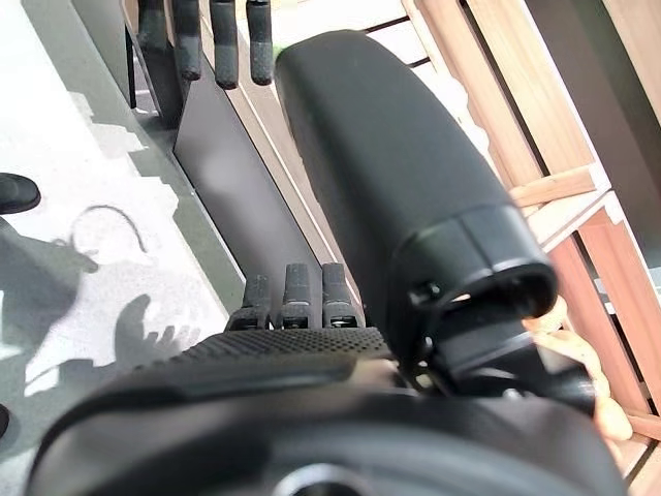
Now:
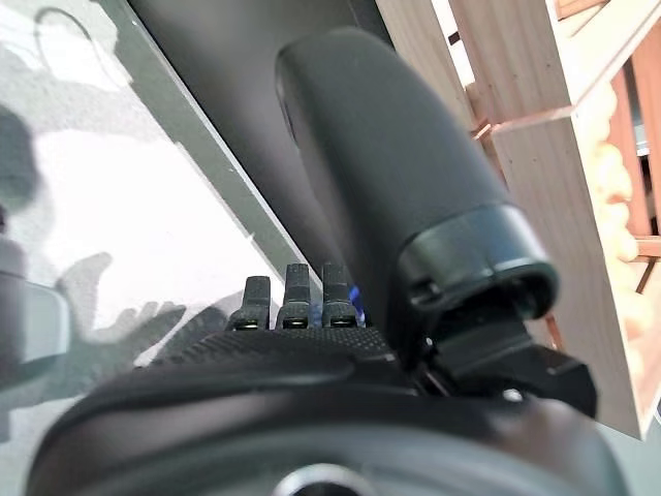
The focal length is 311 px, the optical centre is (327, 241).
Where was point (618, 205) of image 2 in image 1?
hidden
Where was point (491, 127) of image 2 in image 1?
hidden
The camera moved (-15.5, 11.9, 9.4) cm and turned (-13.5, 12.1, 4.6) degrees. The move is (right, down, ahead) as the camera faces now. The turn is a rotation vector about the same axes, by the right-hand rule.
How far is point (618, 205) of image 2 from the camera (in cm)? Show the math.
In image 1: hidden, so can't triangulate
Depth by eye ≈ 44.0 cm
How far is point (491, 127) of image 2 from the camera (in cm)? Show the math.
In image 1: hidden, so can't triangulate
Depth by eye ≈ 26.9 cm
